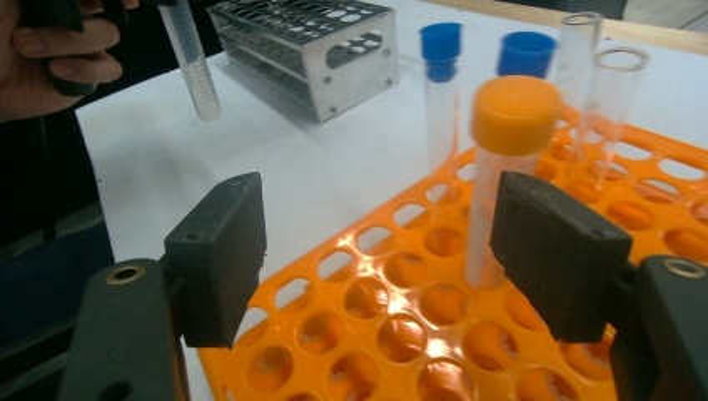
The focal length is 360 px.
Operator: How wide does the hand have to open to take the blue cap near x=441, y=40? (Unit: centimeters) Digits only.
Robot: 1.5
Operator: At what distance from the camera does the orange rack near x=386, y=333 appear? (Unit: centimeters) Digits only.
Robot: 14.2
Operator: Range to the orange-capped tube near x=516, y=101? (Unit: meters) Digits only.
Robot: 0.087
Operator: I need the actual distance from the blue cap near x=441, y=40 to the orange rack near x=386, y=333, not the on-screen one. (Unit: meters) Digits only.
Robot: 0.115
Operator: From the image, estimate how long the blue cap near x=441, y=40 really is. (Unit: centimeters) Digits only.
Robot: 2.1
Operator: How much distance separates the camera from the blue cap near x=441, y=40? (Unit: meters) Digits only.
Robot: 0.138
